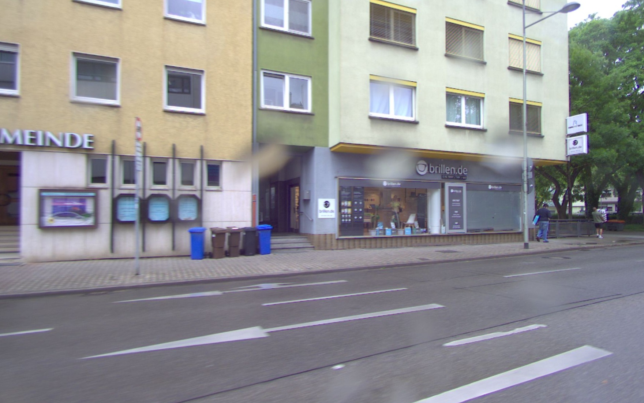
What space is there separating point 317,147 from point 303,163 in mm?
990

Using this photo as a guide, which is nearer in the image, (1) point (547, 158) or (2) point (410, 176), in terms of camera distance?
(2) point (410, 176)

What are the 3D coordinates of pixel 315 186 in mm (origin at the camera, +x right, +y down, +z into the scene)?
(-226, -540, 13696)

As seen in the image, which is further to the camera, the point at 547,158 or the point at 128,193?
the point at 547,158

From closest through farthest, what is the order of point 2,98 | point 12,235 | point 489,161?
1. point 2,98
2. point 12,235
3. point 489,161

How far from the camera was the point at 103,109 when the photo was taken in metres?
11.0

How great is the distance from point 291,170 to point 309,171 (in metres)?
2.65

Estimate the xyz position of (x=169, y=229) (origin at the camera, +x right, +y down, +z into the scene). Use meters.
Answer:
(-4.92, 0.85, 11.66)

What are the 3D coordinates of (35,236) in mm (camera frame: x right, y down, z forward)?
(-8154, 955, 10336)

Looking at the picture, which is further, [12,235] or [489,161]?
[489,161]

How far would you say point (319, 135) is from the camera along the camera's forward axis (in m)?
13.8

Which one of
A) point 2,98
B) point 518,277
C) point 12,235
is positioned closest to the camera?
point 518,277

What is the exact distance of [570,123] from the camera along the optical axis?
17.3 metres

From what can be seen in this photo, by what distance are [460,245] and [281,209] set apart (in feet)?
27.3

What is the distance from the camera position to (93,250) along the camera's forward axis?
10.8 metres

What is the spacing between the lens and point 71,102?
35.0ft

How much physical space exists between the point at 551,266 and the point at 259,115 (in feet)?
33.0

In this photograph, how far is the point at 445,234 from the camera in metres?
16.0

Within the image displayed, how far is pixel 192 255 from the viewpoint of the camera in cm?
1130

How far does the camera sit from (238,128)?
1254 centimetres

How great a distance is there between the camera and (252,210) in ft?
41.7

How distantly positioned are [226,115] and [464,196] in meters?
11.0

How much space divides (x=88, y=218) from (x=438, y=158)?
13.4 metres
